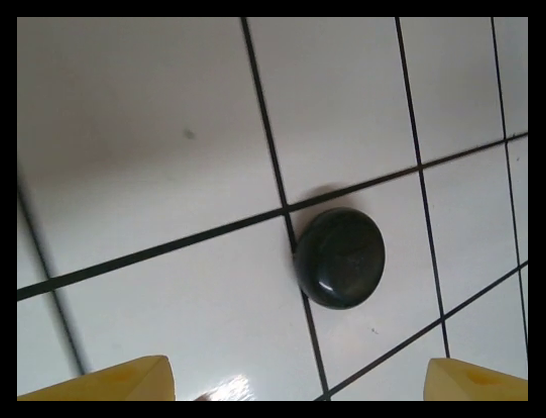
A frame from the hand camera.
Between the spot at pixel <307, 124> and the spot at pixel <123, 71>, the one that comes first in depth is the spot at pixel <123, 71>.
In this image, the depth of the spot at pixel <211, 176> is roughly 171 mm.
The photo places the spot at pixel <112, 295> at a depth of 150 mm.
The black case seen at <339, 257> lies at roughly 182 mm from the camera.
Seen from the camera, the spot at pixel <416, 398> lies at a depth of 240 mm.
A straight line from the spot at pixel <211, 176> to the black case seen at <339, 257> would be 68 mm long.
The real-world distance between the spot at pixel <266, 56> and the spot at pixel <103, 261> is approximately 112 mm.
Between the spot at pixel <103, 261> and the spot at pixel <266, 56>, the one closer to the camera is the spot at pixel <103, 261>.
